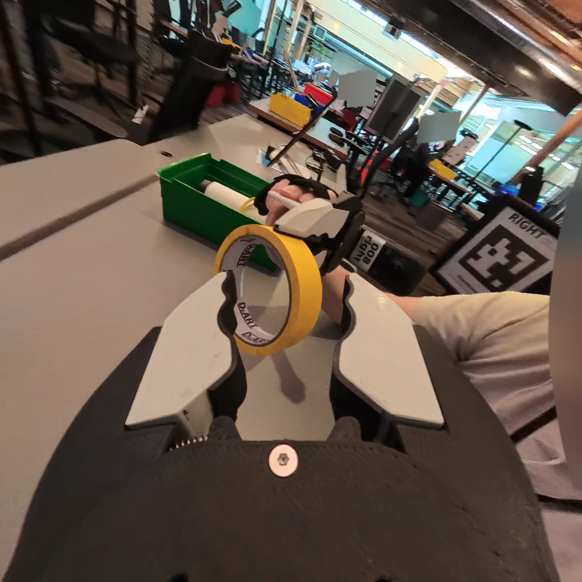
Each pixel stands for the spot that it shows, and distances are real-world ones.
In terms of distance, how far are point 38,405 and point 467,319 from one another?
1.774 feet

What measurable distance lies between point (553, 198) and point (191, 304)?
20.537 ft

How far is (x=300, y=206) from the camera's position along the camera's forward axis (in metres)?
0.18

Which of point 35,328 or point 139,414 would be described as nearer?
point 139,414

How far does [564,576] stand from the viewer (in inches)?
8.78

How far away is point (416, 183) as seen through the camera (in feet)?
14.23

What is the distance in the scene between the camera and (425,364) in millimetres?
76

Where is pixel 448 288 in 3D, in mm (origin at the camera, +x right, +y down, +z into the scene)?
(543, -10, 841)

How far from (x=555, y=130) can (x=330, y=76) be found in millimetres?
4491

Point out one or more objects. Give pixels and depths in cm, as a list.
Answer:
- grey table [78,252]: 38.5 cm
- green bin [201,201]: 46.7 cm
- black-and-white marker board [497,261]: 71.8 cm

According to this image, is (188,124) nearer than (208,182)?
No

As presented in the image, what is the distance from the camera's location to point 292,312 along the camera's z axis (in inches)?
6.16

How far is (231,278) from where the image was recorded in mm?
121

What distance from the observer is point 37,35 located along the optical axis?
157.8 cm

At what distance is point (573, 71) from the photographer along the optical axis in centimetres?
405.0

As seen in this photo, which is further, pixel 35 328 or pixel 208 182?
pixel 208 182

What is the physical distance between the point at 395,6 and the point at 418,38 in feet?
2.55

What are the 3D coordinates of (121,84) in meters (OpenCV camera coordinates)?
(-2.074, -2.527, 2.992)
